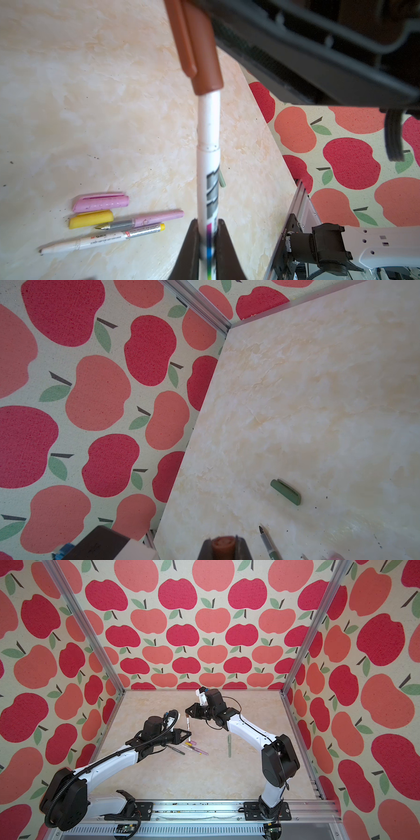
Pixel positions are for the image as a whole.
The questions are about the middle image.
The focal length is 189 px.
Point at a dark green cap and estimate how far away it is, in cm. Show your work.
Pixel: (285, 491)
Opposite edges: (272, 480), (300, 501)
Size in pixels = √((300 - 272)² + (501 - 480)²) = 35 px
True size ≈ 5.6 cm
Distance = focal length × true size / size in pixels = 189 × 5.6 / 35 = 30.2 cm
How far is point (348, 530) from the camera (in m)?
0.246
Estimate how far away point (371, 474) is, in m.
0.243
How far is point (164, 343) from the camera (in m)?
0.579
